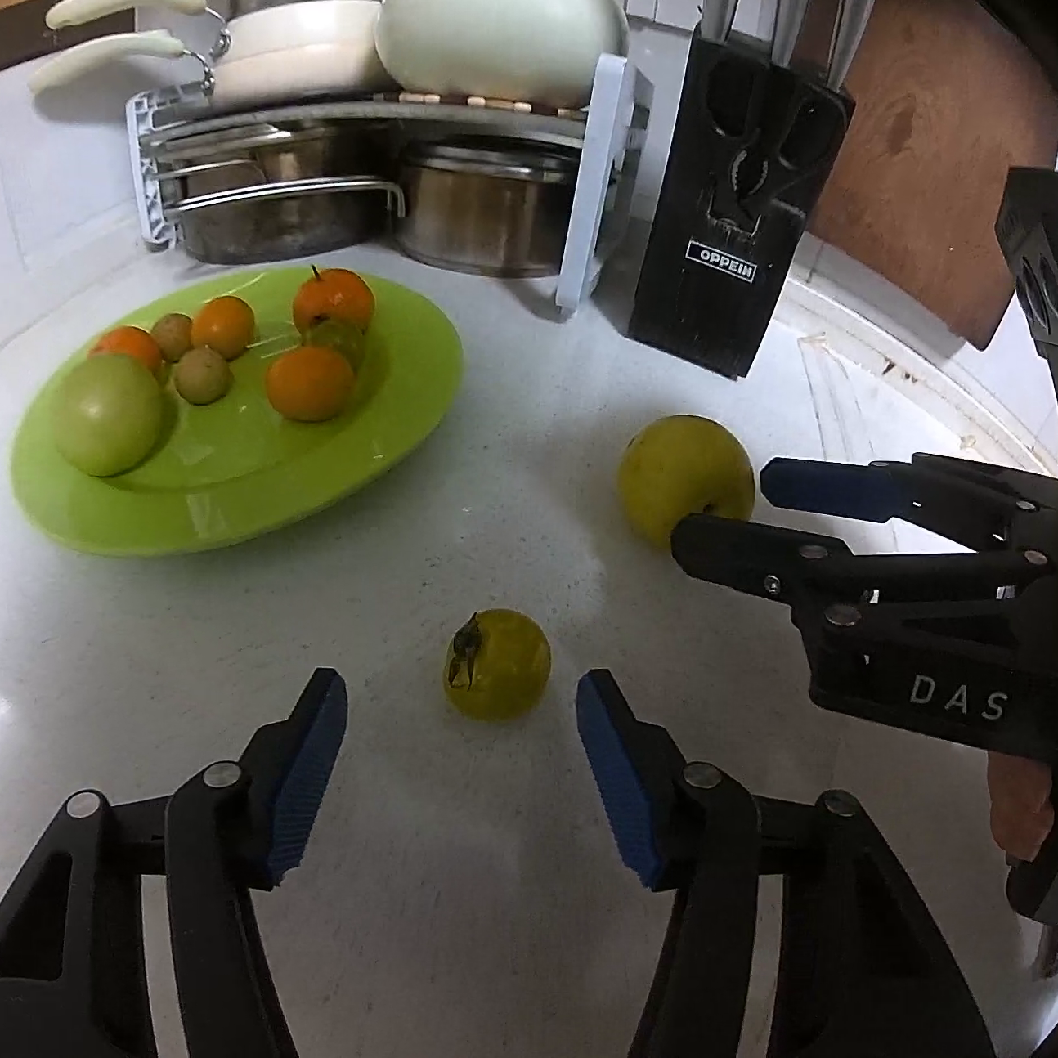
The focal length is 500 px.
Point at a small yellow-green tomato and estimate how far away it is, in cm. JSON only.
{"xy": [498, 664], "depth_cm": 12.2}
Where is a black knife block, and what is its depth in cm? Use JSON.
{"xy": [729, 233], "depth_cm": 21.0}
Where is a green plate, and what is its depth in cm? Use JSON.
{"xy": [386, 437], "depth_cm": 18.1}
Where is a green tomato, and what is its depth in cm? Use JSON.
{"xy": [109, 414], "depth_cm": 14.9}
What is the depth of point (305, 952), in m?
0.093
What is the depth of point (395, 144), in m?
0.301
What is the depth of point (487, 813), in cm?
12.1
